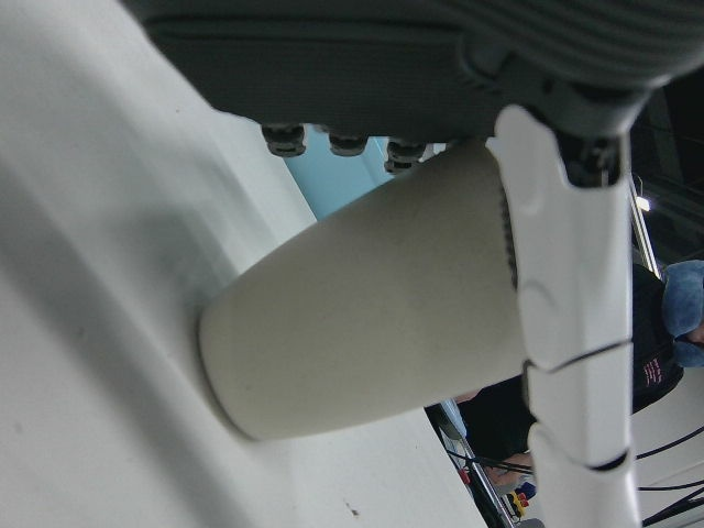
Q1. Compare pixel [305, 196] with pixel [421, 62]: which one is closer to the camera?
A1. pixel [421, 62]

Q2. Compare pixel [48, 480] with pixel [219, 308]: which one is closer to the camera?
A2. pixel [48, 480]

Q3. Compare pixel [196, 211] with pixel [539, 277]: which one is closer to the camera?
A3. pixel [539, 277]

